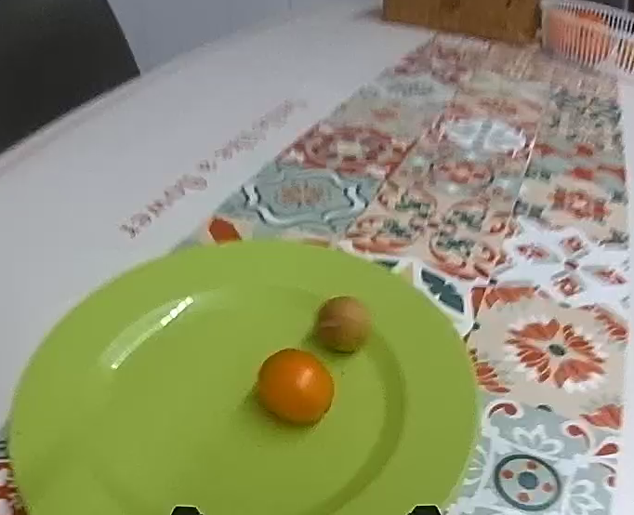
What is the Euclidean distance between the spot at pixel x=157, y=467 and the spot at pixel x=26, y=72?
a) 46.1 cm b) 96.4 cm c) 22.1 cm
Answer:
b)
Which of the spot at pixel x=429, y=332 or the spot at pixel x=26, y=72 is the shorter distance from the camera?
a) the spot at pixel x=429, y=332 b) the spot at pixel x=26, y=72
Answer:
a)
I'm trying to tell which is farther from the camera, the spot at pixel x=382, y=259 or the spot at pixel x=52, y=80.
a) the spot at pixel x=382, y=259 b) the spot at pixel x=52, y=80
Answer:
b)
Depth of the spot at pixel x=32, y=106 from the viewer?
a) 95.8 cm b) 173.9 cm c) 52.7 cm
Answer:
a)
Would you say the spot at pixel x=14, y=69 or the spot at pixel x=157, y=467 is farther from the camera?
a) the spot at pixel x=157, y=467 b) the spot at pixel x=14, y=69
Answer:
b)
What's the straight distance from the spot at pixel x=52, y=80 over to the spot at pixel x=429, y=332?
a) 179.2 cm b) 98.1 cm c) 53.8 cm d) 327.2 cm
Answer:
b)
In the actual world, the spot at pixel x=382, y=259 is how far from the spot at pixel x=14, y=69?
a) 89.5 cm b) 23.0 cm c) 45.4 cm d) 176.5 cm
Answer:
a)
